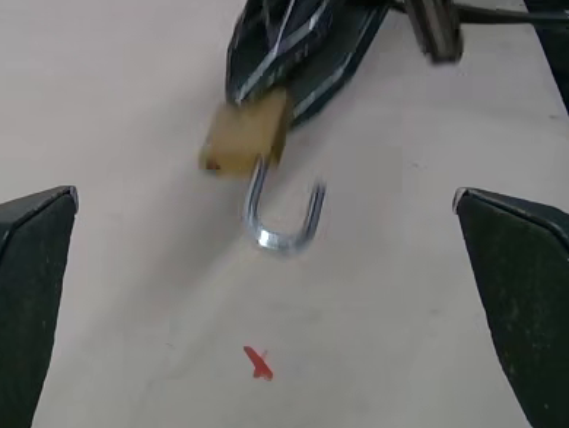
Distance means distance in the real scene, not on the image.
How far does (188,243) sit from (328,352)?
0.072 meters

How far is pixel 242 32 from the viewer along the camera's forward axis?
0.153 m

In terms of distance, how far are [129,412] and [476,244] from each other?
5.78 inches

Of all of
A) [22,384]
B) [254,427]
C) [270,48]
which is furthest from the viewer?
[254,427]

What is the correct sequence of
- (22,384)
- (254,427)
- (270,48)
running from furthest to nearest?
(254,427), (270,48), (22,384)

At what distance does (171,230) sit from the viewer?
0.803 feet

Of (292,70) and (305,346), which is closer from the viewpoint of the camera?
(292,70)

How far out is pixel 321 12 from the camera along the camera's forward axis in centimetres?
14.9

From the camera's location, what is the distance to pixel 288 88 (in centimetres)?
15.6

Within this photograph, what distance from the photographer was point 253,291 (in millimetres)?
235

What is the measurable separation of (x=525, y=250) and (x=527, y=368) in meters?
0.017

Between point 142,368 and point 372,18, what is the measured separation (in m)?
0.144

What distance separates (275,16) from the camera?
15.0 centimetres

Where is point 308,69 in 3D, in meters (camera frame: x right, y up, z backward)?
(0.007, 0.040, -0.159)

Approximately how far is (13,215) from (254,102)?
0.087 m

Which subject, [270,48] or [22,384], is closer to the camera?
[22,384]

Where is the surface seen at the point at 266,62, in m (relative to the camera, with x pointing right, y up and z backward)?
(-0.005, 0.039, -0.148)

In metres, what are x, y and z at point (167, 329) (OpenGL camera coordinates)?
(-0.045, -0.044, -0.220)

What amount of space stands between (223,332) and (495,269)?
0.144m

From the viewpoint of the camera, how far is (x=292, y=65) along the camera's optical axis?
0.500ft

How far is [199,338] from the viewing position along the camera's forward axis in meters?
0.221

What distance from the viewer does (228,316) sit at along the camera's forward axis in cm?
22.7
